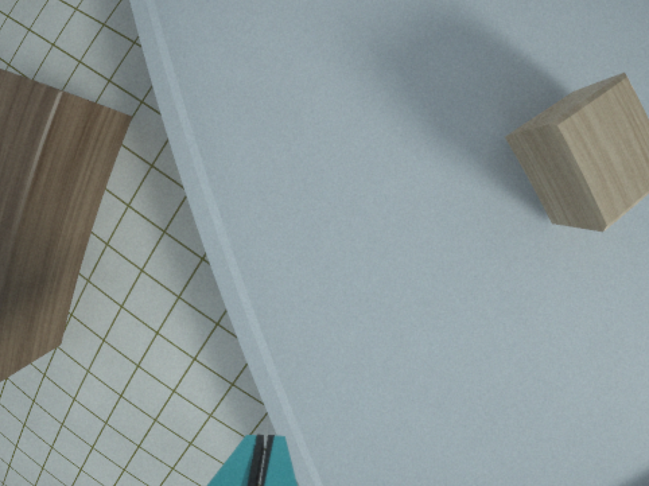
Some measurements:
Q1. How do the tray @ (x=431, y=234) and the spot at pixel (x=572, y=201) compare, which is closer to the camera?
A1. The spot at pixel (x=572, y=201).

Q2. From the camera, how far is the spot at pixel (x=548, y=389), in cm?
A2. About 14.5 cm.

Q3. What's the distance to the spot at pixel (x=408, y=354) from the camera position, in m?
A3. About 0.143 m.

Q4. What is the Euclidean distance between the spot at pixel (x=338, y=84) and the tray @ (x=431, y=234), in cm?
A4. About 5.6 cm.

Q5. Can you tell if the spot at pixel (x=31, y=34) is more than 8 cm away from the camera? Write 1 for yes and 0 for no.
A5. 1

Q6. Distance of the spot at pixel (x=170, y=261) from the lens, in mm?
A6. About 143 mm.

